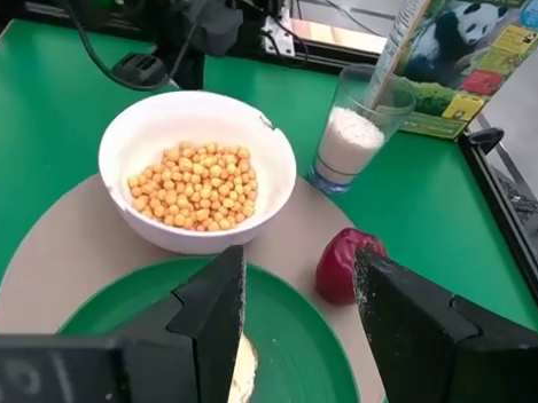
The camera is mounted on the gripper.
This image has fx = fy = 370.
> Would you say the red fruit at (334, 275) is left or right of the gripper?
Right.
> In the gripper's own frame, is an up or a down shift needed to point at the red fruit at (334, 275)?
Down.
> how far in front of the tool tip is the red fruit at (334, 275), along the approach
~0.202m.
